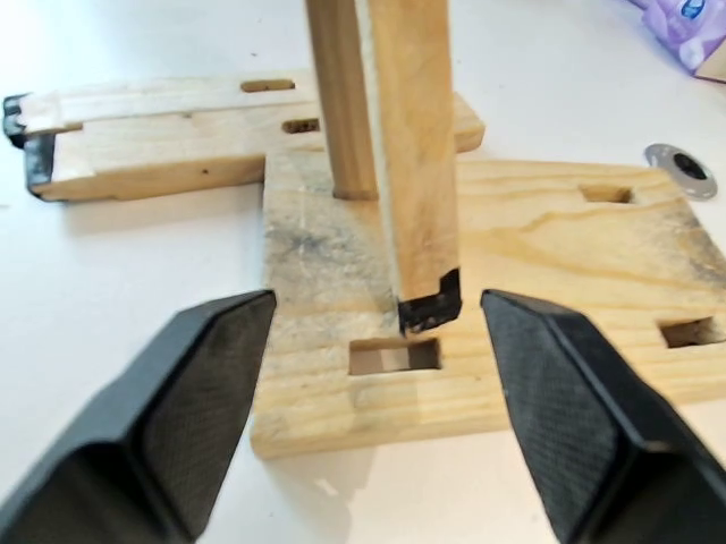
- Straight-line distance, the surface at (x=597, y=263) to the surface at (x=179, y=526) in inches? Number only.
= 7.2
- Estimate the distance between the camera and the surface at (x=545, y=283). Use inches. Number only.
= 6.0
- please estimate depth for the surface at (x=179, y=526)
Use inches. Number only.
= 2.4
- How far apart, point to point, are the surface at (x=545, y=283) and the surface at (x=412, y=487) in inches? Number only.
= 4.0
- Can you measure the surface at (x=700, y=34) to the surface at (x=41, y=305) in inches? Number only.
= 22.9
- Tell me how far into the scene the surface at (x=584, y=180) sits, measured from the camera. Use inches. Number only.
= 7.6
